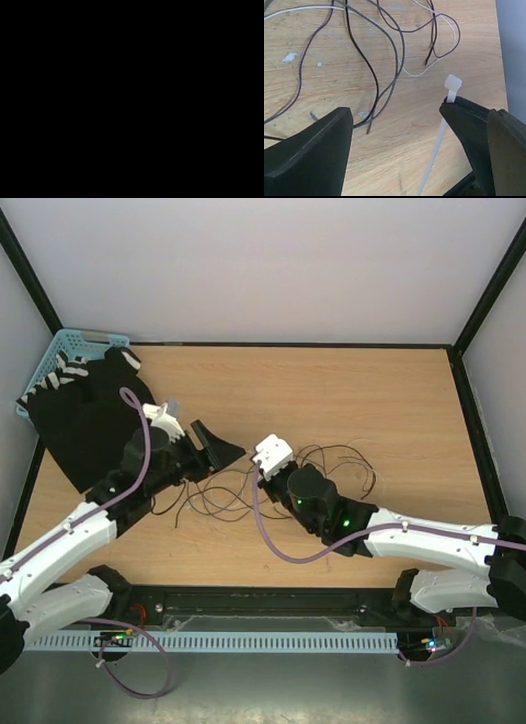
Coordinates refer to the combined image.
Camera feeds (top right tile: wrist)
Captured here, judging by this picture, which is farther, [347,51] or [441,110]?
[347,51]

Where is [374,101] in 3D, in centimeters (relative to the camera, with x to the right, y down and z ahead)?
(-2.5, 0.4, 41.5)

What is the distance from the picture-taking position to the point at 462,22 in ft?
1.961

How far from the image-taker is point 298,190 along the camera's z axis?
8.9 cm

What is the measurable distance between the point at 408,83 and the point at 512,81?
1.377 ft

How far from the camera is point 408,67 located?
473mm

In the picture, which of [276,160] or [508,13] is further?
[508,13]

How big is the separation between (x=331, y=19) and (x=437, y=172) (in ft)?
0.961

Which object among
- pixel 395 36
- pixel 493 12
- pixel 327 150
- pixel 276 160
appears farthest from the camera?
pixel 493 12

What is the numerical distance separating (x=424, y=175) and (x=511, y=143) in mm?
400

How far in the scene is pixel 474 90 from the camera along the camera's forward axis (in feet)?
2.058

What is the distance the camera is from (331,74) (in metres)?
0.369

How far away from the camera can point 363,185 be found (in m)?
0.403

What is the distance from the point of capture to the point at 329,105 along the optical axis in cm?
36.7

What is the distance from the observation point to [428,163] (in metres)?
0.504

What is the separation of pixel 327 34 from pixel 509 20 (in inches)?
21.33

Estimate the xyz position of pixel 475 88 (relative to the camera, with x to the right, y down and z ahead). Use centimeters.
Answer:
(15.7, -1.8, 63.1)
